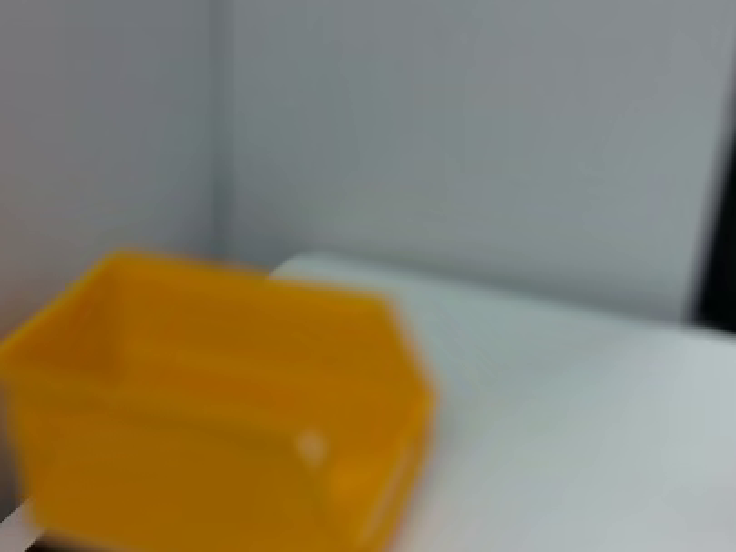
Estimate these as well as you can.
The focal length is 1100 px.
how far away is the spot at pixel (x=49, y=295) from the camera in this shot
a: 30.0 centimetres
b: 63.1 centimetres
b
the depth at the spot at pixel (x=535, y=280)?
a: 141.9 centimetres
b: 90.9 centimetres
c: 345.5 centimetres
d: 221.4 centimetres
b
Roughly how far is the spot at pixel (x=682, y=193) from the spot at pixel (x=726, y=4) in the actual scene?
a: 7.9 centimetres
b: 4.5 centimetres
c: 13.6 centimetres
c
What's the depth to the spot at pixel (x=682, y=193)?
a: 137.1 centimetres
b: 83.9 centimetres
b
Measure the straight-line distance from the spot at pixel (x=535, y=280) to the spot at pixel (x=131, y=336).
a: 59.2 centimetres
b: 26.0 centimetres
c: 39.2 centimetres
d: 17.3 centimetres
c
Next, the distance between the spot at pixel (x=418, y=69) and the spot at pixel (x=49, y=295).
a: 77.9 centimetres
b: 39.1 centimetres
c: 155.1 centimetres
d: 19.6 centimetres
b
What is the depth value of the spot at pixel (x=402, y=2)?
a: 27.3 centimetres
b: 88.8 centimetres
c: 49.2 centimetres
b
